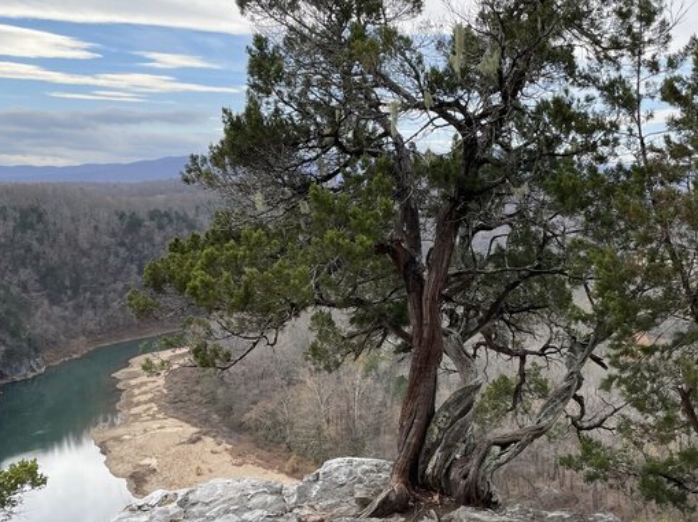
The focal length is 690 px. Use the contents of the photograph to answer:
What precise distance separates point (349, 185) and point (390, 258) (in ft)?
3.15

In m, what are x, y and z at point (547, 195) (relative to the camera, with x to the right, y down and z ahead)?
(1.99, -0.65, 6.84)

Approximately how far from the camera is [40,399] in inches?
1740

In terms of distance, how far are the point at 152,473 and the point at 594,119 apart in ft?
84.1

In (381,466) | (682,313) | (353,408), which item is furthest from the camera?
(353,408)

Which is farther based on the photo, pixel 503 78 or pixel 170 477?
pixel 170 477

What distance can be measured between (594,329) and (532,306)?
4.06 ft

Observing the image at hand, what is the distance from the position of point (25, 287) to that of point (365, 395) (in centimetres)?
4842

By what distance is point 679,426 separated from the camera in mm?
5569

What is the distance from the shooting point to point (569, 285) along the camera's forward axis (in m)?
7.69

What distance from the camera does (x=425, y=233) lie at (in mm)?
8321

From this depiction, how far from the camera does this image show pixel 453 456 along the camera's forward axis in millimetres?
7647

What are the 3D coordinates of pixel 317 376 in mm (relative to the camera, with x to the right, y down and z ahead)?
(-1516, 5618, 33174)

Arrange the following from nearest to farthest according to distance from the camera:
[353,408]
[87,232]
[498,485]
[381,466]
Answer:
[381,466]
[498,485]
[353,408]
[87,232]

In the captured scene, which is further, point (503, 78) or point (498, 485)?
point (498, 485)

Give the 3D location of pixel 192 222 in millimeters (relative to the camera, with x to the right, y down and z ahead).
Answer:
(-18009, -4319, 81044)

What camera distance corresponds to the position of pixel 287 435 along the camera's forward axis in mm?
31721

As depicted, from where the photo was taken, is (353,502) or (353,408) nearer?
(353,502)

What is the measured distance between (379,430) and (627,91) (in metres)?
25.5

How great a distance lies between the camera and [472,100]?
22.9 ft

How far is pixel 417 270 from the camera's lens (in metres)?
7.55

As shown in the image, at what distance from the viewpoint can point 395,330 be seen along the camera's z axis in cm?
833

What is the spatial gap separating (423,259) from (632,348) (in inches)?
117
